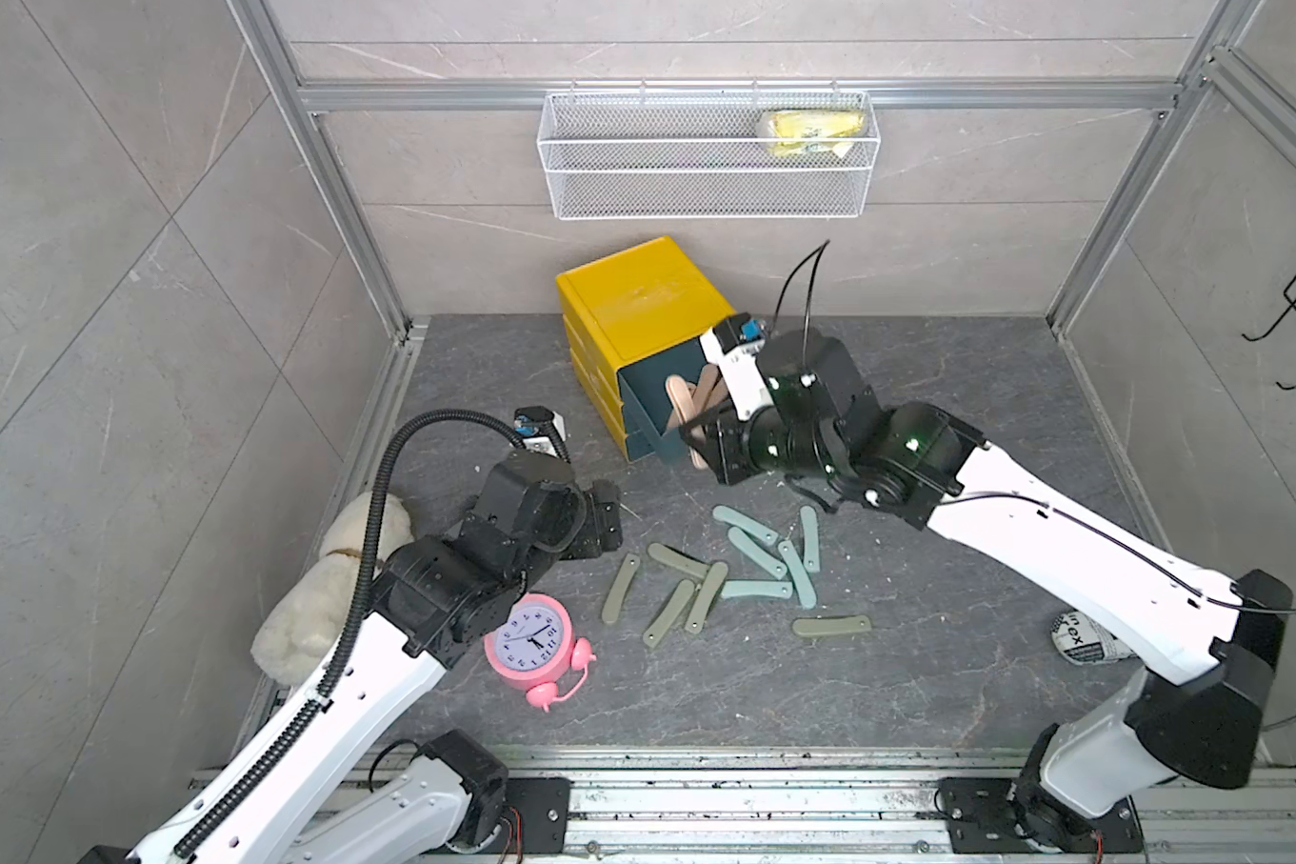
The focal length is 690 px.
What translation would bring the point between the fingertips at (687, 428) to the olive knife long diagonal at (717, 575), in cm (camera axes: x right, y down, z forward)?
3.7, 21.0, 20.6
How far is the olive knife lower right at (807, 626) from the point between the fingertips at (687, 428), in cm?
34.7
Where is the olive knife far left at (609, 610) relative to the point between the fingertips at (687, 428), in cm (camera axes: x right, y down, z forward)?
-10.2, 24.6, 18.0
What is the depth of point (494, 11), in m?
0.867
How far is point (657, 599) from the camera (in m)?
0.910
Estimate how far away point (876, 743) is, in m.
0.806
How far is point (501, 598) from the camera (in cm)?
50.6
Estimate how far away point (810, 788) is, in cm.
77.9
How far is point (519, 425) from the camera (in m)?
0.619
